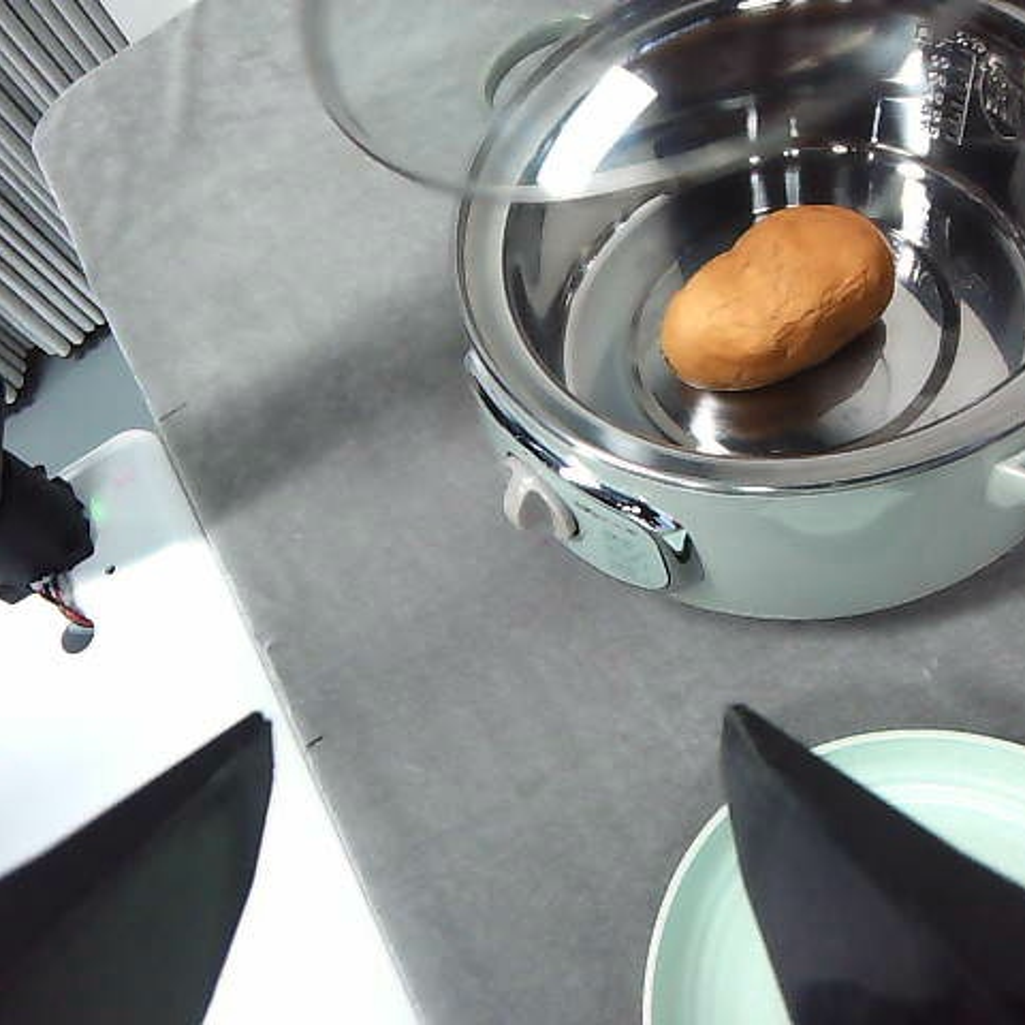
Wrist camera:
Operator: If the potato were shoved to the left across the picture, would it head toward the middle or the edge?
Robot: the middle
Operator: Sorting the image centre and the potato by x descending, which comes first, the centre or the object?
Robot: the object
